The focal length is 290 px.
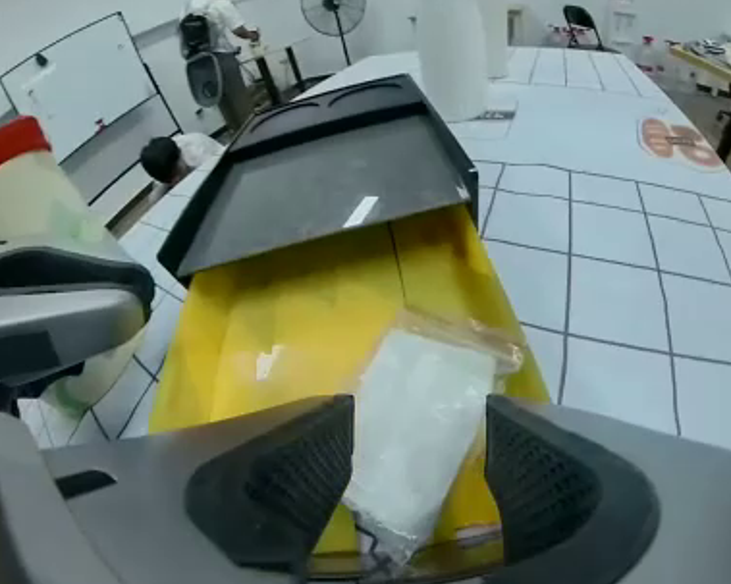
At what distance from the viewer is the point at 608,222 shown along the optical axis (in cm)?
18.1

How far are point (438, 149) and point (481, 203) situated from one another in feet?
0.23

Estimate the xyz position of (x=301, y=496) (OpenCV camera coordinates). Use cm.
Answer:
(-1.9, 5.7, 7.6)

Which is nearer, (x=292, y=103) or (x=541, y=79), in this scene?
(x=292, y=103)

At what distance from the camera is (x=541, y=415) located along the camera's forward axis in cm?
7.3

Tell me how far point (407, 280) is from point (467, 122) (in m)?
0.28

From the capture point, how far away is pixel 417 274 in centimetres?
20.2

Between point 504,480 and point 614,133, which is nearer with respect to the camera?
point 504,480

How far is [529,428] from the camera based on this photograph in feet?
0.22

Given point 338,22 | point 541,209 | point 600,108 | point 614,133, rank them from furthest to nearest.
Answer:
point 338,22, point 600,108, point 614,133, point 541,209

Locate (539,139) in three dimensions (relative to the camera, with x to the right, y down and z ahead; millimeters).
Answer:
(200, -178, 272)

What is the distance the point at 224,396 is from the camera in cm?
19.1

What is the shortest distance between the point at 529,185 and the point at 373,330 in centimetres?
19.6

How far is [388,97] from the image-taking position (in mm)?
254

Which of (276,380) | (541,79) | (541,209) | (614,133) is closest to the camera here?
(276,380)

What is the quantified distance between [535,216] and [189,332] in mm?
271

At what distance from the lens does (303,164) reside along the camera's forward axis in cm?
22.9

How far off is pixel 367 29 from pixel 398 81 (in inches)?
153.02

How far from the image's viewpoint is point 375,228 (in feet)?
0.79

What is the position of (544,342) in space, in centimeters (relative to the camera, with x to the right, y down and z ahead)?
(10.5, 3.3, 15.2)

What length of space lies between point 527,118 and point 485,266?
0.31 metres

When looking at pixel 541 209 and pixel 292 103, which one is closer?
pixel 541 209

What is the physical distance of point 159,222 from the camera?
1.305 ft
